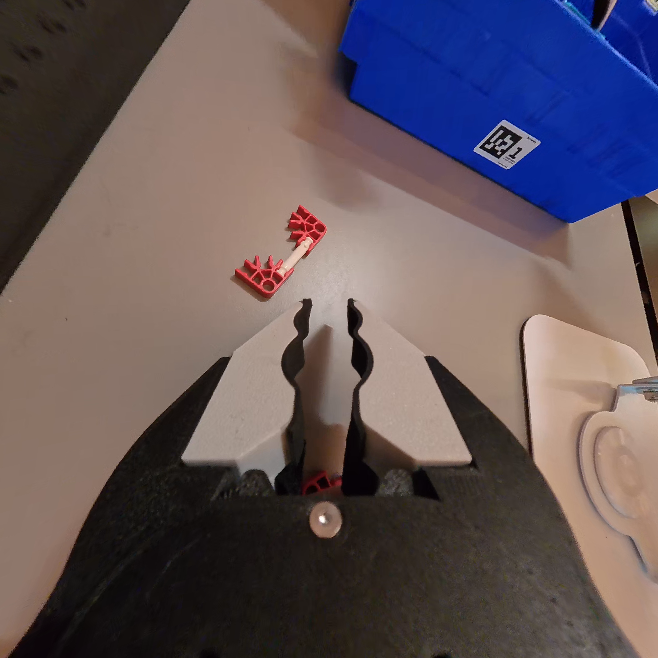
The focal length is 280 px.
> Depth reading at the beige table at (178, 178)? Give it in cm. No need to be exact.
Approximately 16 centimetres
> What's the 3D distance the white board at (555, 374) to the beige table at (178, 178)? Give it in cm. No need to be exact.
Approximately 30 centimetres
> Which of these is closer to the viewer: the white coded sticker at (507, 144) or the short white rod at (295, 258)?
The short white rod
> Looking at this photo, is the spot at (57, 326) farther from the camera than the spot at (622, 449)? Return a boolean.
False
> What's the distance to the white board at (555, 374) from the camera position? Give it in cm. No need to be exact.
Approximately 22 centimetres
